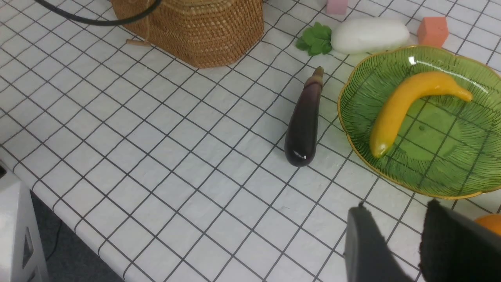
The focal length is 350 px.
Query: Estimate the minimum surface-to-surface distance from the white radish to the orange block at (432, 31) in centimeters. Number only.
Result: 2.7
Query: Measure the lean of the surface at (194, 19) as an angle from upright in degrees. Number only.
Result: 5
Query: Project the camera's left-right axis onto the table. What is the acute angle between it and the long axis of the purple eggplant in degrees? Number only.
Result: 79
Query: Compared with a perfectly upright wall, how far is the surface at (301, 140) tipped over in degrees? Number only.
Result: 85
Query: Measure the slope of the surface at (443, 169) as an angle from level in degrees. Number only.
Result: 1
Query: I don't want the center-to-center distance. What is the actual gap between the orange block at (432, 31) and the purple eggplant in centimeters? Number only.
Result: 18.2
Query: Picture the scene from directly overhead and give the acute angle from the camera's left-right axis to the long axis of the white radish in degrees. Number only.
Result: 3
